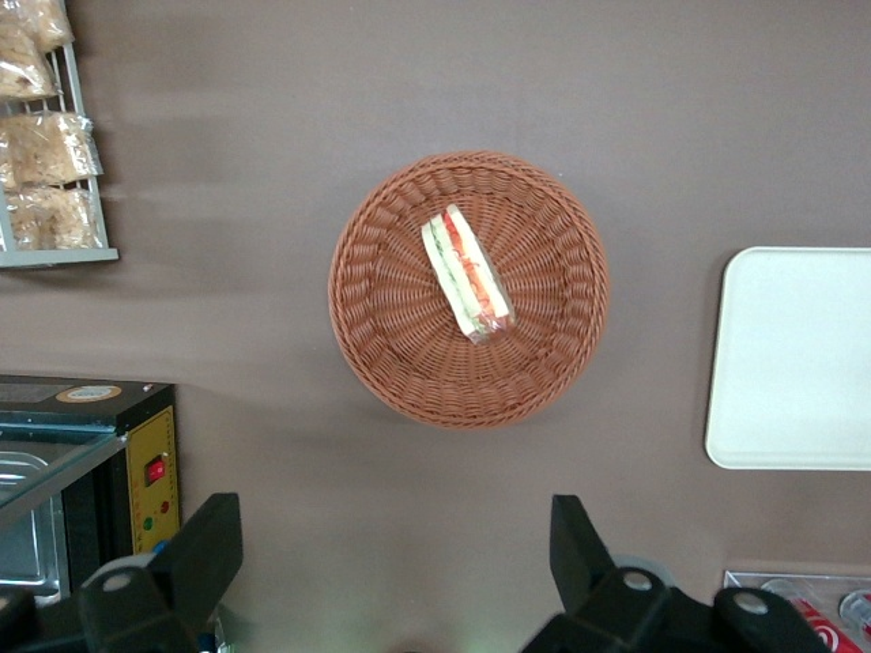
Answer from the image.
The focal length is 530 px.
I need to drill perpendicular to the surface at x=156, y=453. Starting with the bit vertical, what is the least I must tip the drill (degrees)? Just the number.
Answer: 89
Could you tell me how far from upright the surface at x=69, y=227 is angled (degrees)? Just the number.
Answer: 87
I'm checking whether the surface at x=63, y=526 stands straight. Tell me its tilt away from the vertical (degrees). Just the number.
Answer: 70
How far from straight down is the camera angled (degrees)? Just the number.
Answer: 10
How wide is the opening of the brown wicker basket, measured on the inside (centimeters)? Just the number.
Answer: 27.4
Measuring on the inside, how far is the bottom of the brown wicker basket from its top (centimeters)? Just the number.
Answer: 4.6
